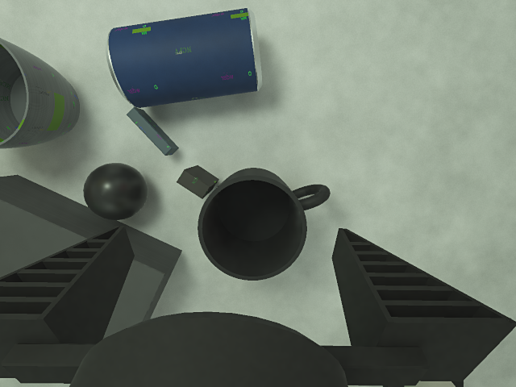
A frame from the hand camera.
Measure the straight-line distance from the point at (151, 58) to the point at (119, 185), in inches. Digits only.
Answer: 4
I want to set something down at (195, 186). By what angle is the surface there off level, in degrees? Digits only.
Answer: 0
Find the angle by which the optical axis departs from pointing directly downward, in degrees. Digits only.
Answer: 10
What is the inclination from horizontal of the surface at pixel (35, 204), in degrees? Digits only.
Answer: 90
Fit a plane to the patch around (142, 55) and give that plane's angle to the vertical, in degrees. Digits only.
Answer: 88
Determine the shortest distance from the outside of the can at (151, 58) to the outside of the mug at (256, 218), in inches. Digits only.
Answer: 3
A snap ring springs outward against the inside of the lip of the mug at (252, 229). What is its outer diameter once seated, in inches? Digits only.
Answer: 3
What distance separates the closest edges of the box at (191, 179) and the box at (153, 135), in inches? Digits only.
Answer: 1
